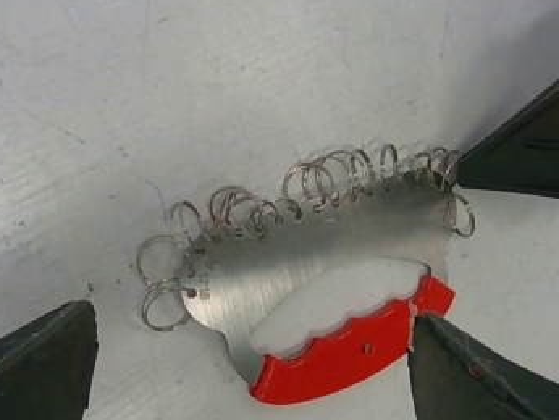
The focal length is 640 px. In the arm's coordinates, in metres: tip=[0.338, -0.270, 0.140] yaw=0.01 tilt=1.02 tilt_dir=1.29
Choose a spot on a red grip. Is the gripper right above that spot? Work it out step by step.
Red grip: pixel (344, 357)
Going straight down, the gripper lands at: (135, 308)
Offset right in the image ≈ 0.098 m
Offset up in the image ≈ -0.023 m
Image right, in the arm's axes = (cos(yaw), sin(yaw)) = (cos(0.01), sin(0.01)) = (1.000, 0.010)
Image up, in the arm's axes = (-sin(yaw), cos(yaw)) = (-0.010, 1.000)
Move = offset right * image right + offset up * image up = 0.098 * (1.000, 0.010) + (-0.023) * (-0.010, 1.000) = (0.098, -0.022) m
Goal = tip + move = (0.338, -0.270) + (0.098, -0.022) = (0.436, -0.292) m
Length of the move = sqrt(0.098^2 + (-0.022)^2) = 0.100 m
Lined up (within 0.02 m)? 0.100 >= 0.02, so no
